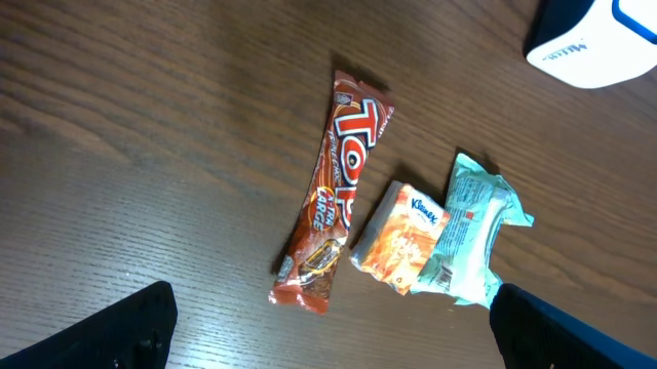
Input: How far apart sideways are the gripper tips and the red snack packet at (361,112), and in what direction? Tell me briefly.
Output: Best guess: 0.8 in right.
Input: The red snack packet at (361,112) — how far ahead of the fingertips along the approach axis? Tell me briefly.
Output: Looks like 6.1 in.
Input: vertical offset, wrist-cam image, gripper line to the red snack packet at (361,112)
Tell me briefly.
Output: You need 0.7 in up.
